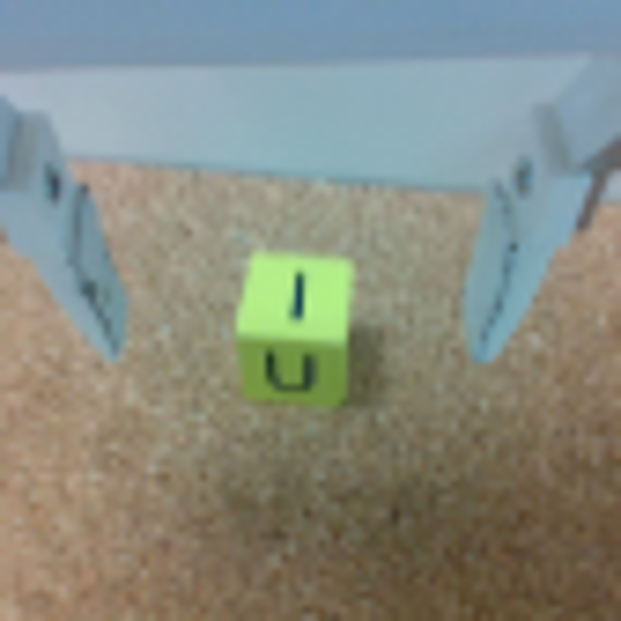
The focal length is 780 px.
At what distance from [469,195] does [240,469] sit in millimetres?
153

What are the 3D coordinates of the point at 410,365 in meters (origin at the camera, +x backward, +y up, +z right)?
(-0.269, -0.019, 0.032)

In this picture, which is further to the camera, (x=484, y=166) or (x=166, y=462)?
(x=484, y=166)

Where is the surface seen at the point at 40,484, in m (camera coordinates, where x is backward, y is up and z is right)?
(-0.240, -0.053, -0.085)

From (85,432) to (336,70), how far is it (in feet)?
0.547

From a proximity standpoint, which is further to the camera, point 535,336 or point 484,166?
point 484,166

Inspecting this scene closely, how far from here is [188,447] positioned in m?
0.248

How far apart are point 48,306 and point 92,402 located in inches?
1.83

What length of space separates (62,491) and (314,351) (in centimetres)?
8.8

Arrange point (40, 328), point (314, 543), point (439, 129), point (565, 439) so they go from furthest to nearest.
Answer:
point (439, 129), point (40, 328), point (565, 439), point (314, 543)

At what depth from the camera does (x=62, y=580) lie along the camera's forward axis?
0.222 meters

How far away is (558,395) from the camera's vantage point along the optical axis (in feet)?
0.865

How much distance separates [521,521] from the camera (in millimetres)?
235

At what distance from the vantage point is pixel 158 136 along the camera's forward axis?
0.327 m

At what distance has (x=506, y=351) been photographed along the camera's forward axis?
27.4cm

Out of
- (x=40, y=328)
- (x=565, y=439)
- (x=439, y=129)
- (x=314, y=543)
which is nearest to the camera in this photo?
(x=314, y=543)

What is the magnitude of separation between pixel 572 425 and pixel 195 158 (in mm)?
185

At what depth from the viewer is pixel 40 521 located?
0.763 feet

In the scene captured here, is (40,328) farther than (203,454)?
Yes

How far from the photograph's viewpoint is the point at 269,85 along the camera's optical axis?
312 mm

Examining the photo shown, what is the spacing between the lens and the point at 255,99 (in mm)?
316

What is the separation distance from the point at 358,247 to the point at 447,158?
2.34 inches

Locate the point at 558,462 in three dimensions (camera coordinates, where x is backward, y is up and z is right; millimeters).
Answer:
(-248, -48, 76)
